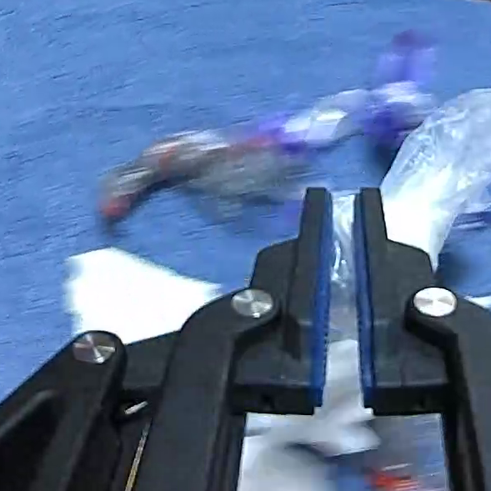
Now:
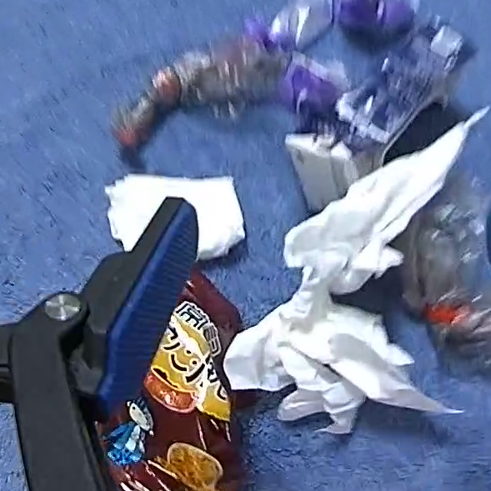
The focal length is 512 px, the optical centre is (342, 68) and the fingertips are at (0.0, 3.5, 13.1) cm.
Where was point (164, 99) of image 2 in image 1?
[163, 172]
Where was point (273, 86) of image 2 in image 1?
[281, 191]
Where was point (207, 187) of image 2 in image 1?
[183, 285]
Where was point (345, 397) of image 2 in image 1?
out of view
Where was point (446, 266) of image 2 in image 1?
[401, 442]
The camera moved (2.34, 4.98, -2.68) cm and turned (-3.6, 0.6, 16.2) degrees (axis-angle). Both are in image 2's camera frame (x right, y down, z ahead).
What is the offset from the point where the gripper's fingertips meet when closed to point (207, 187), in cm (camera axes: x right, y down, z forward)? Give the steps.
In image 1: (183, 285)
Lens distortion: too large to triangulate
Estimated depth ≈ 26.4 cm
Right of the camera ≈ -7.2 cm
Down from the camera ≈ 6.5 cm
Offset = (right, down, depth) − fingertips = (-7.2, 6.5, 26.4) − (0.0, 3.5, 13.1) = (-7.2, 3.0, 13.3) cm
If I closed now, would that point be between the fingertips? no
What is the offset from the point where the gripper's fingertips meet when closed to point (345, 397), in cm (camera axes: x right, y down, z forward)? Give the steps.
In image 1: out of view, so can't triangulate
Estimated depth ≈ 17.7 cm
Right of the camera ≈ 0.1 cm
Down from the camera ≈ 13.4 cm
Offset = (right, down, depth) − fingertips = (0.1, 13.4, 17.7) − (0.0, 3.5, 13.1) = (0.1, 9.9, 4.6) cm
If I closed now, would that point be between the fingertips? no
